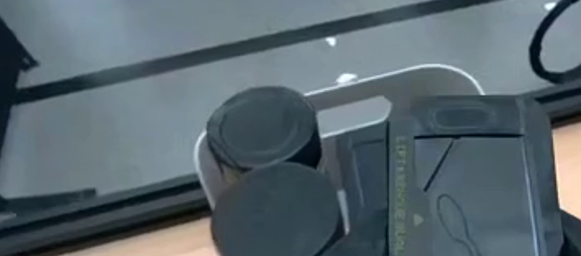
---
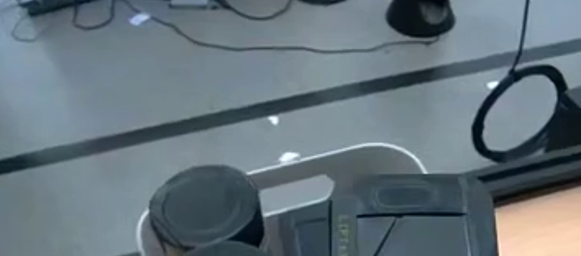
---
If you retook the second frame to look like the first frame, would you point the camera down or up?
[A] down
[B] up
A
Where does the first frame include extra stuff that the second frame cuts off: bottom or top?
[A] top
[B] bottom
B
